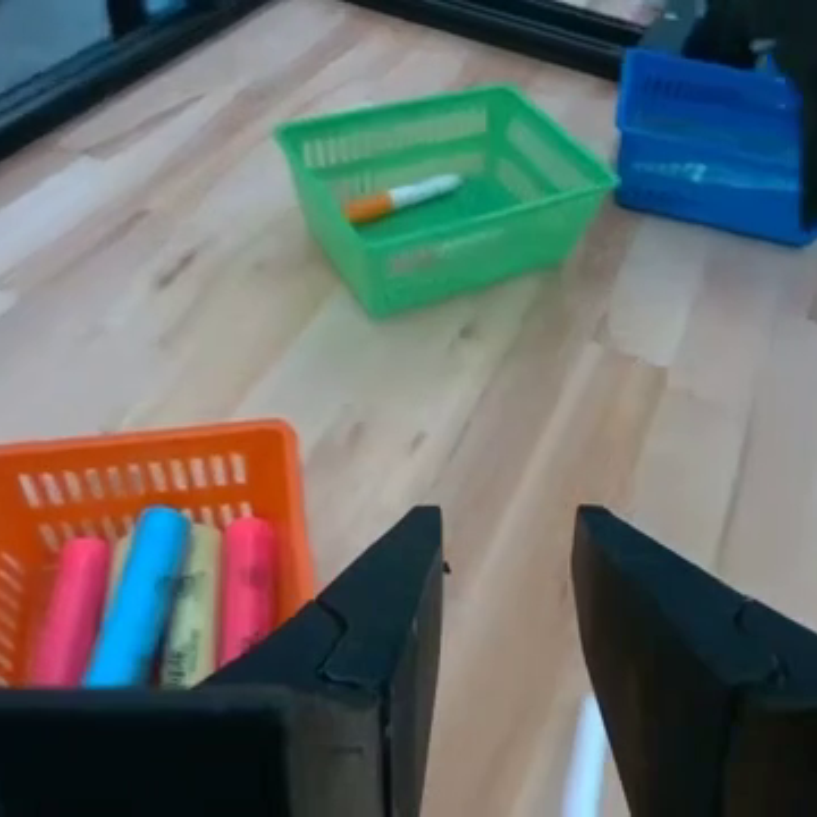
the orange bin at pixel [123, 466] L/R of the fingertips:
left
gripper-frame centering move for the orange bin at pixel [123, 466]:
left by 5 inches / down by 2 inches
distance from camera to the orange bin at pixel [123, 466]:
10 inches
